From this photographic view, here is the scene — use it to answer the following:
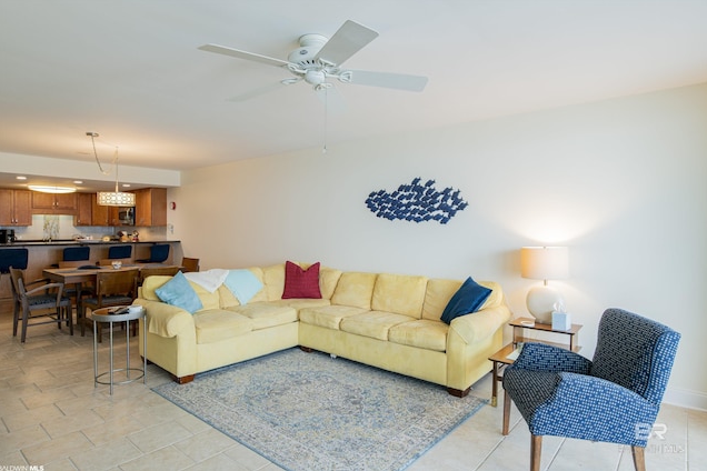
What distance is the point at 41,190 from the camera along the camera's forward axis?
7635 millimetres

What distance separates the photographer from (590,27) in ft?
7.23

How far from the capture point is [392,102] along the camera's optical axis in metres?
3.59

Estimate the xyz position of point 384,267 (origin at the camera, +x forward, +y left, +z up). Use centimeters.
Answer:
(484, -37, -38)

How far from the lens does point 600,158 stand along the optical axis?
11.3 ft

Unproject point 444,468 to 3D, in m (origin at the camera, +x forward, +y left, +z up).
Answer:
(2.31, -0.52, -1.34)

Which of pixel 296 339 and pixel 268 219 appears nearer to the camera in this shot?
pixel 296 339

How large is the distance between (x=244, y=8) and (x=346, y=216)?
334cm

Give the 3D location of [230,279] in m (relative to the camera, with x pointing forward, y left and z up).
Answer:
(4.69, 1.44, -0.51)

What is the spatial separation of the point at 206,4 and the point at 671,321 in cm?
391

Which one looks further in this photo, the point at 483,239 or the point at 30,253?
the point at 30,253

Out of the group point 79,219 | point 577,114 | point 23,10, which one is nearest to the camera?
point 23,10

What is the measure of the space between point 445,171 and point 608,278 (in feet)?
6.03

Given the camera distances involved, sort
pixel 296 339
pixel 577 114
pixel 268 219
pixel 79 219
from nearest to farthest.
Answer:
pixel 577 114
pixel 296 339
pixel 268 219
pixel 79 219

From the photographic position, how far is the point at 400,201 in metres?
4.66

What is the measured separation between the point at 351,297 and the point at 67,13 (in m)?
3.54

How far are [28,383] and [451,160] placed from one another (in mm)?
4470

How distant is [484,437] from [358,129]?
328 centimetres

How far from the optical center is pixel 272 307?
4.47 m

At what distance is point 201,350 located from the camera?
3.63 meters

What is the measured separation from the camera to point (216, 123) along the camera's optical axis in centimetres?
427

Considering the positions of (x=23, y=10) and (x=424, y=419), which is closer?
(x=23, y=10)

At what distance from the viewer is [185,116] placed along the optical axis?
3.96 metres
